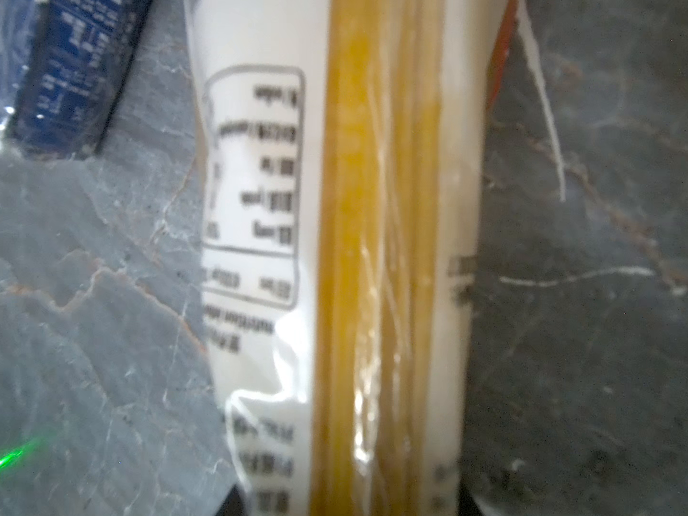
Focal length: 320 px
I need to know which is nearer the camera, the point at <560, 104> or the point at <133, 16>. point at <560, 104>
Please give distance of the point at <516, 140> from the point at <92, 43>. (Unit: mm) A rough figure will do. 136
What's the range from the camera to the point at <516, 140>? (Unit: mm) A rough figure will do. 80
